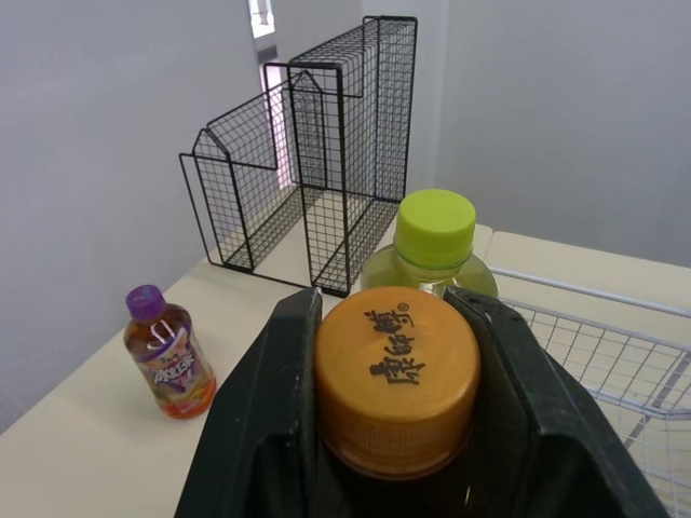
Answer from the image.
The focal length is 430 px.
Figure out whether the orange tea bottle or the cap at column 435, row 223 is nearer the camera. The cap
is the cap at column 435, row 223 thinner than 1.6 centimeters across No
